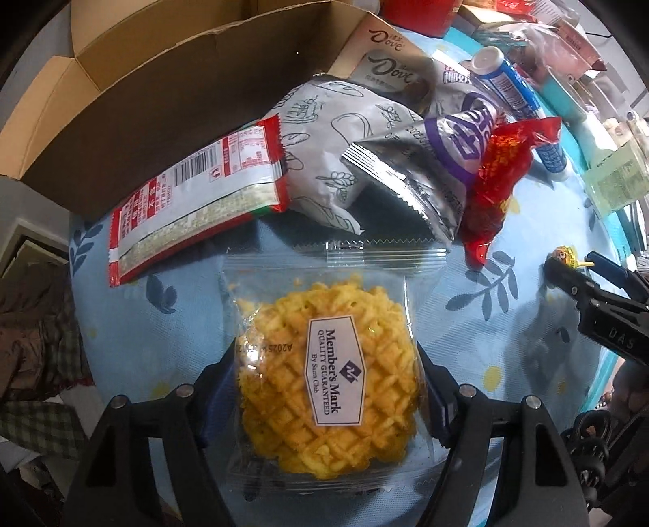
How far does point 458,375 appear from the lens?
11.6cm

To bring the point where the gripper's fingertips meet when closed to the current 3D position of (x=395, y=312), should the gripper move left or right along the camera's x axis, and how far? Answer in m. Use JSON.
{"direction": "right", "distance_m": 0.029}

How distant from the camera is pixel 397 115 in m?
0.101

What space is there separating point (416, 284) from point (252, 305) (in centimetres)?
8.3

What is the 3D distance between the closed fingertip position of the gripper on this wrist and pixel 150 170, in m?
0.163

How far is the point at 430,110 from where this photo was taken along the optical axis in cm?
11.1

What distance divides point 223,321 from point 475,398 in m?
0.117

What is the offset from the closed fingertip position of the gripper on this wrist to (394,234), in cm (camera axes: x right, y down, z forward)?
(3.9, -5.6, 0.1)

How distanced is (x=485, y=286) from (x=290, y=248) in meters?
0.117

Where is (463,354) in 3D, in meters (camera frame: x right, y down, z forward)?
(0.078, 0.046, 0.119)

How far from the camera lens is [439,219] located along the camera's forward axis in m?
0.105

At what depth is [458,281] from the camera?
128 mm

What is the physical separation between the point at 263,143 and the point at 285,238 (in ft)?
0.169

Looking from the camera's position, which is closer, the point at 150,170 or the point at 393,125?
the point at 393,125

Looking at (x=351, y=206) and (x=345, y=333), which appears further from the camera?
(x=351, y=206)

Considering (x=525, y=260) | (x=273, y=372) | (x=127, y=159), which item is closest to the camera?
(x=273, y=372)

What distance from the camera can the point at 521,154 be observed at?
0.264 feet

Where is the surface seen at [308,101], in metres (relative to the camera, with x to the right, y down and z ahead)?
(-0.008, -0.086, 0.102)

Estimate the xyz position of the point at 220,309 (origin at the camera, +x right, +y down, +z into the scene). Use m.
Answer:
(-0.054, 0.018, 0.121)

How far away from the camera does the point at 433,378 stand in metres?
0.079

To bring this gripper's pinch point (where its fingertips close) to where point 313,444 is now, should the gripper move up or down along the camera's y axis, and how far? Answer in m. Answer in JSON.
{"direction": "down", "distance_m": 0.027}

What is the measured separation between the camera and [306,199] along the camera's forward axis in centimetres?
10.6

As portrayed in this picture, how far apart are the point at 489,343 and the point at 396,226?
0.091 meters

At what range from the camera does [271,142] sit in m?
0.107

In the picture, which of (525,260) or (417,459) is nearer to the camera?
(417,459)

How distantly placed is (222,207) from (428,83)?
0.137 meters

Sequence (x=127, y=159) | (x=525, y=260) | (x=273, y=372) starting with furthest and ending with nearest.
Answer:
(x=525, y=260)
(x=127, y=159)
(x=273, y=372)
